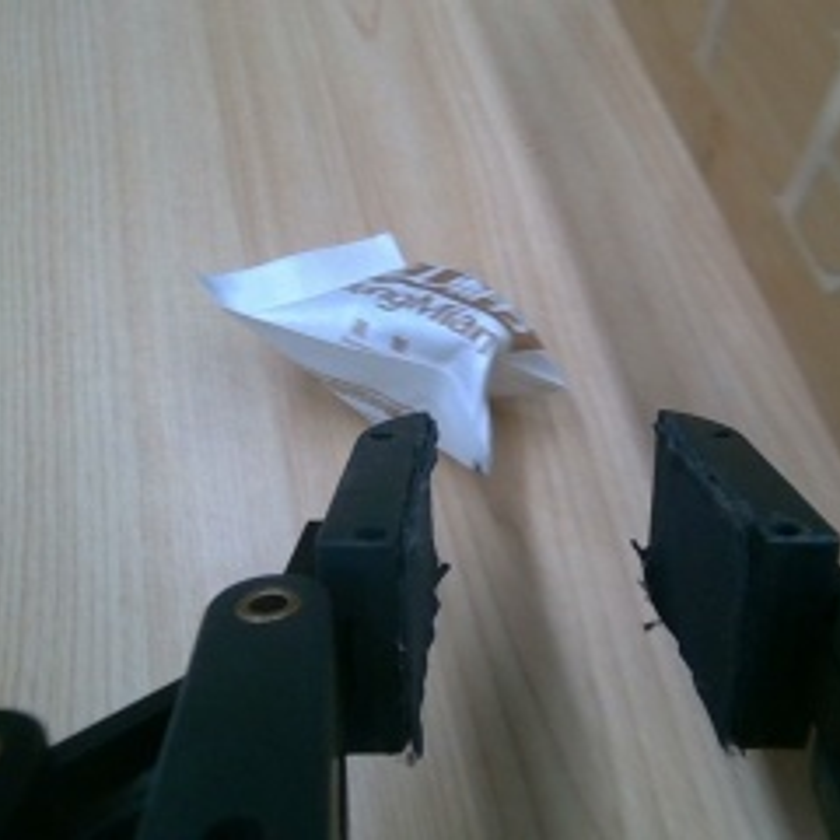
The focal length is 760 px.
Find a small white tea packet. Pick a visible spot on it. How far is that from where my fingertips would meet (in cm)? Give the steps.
Where the fingertips would meet: pixel (541, 478), depth: about 11.2 cm
Small white tea packet: pixel (397, 327), depth: about 12.7 cm
Forward = object depth - fingertip depth = 12.7 - 11.2 = 1.5 cm
Right of the fingertips: about -2.3 cm
Down from the fingertips: about -2.4 cm
Straight-line distance = sqrt(forward^2 + right^2 + down^2) = sqrt(1.5^2 + (-2.3)^2 + (-2.4)^2) = 3.6 cm
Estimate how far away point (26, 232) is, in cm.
17.0
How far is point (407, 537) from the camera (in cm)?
7.4
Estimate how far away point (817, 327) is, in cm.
14.3
